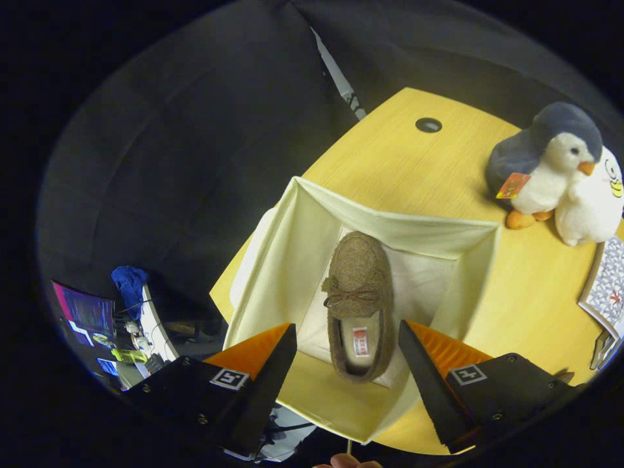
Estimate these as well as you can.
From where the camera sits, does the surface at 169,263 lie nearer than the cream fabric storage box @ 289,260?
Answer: No
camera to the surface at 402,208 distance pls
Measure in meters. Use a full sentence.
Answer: The z-distance from the camera to the surface at 402,208 is 0.320 meters.
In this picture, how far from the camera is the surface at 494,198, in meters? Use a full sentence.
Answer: In this image, the depth of the surface at 494,198 is roughly 0.245 meters.
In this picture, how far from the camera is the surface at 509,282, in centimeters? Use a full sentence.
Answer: The depth of the surface at 509,282 is 20.0 centimeters.
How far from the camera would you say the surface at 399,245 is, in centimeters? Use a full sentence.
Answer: Seen from the camera, the surface at 399,245 lies at a depth of 24.7 centimeters.
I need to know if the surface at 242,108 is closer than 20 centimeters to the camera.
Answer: No
